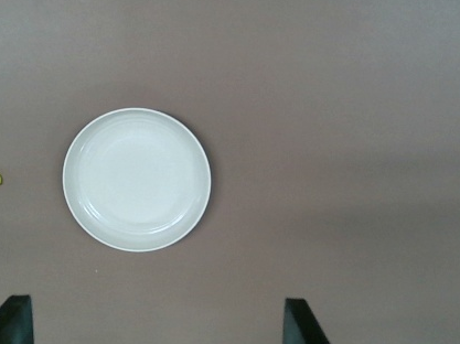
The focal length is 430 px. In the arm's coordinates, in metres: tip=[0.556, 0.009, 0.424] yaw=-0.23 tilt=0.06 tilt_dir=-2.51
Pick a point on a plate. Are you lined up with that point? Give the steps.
Plate: at (137, 181)
Spot straight below the gripper: (190, 147)
Gap right in the image ≈ -0.075 m
Gap up in the image ≈ -0.048 m
Image right, in the arm's axes = (cos(yaw), sin(yaw)) = (cos(-0.23), sin(-0.23)) = (0.974, -0.228)
Image up, in the arm's axes = (-sin(yaw), cos(yaw)) = (0.228, 0.974)
Move = gap right × image right + gap up × image up = -0.075 × (0.974, -0.228) + (-0.048) × (0.228, 0.974) = (-0.084, -0.030) m
Target = tip + move = (0.556, 0.009) + (-0.084, -0.030) = (0.472, -0.021) m
Distance to move = √((-0.084)² + (-0.030)²) = 0.089 m
Lined up (within 0.02 m)? 0.089 ≥ 0.02, so no
